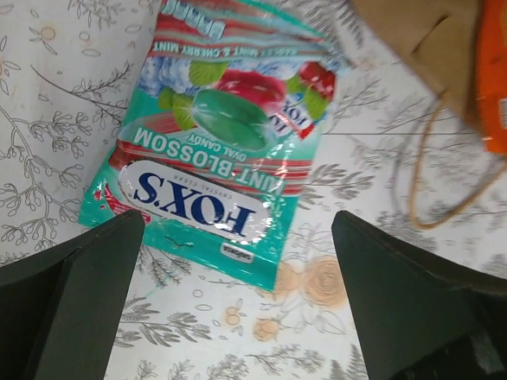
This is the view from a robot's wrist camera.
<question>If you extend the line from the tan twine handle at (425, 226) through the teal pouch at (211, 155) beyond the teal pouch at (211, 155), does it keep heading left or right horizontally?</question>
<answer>left</answer>
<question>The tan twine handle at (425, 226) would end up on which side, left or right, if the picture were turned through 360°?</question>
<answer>right</answer>
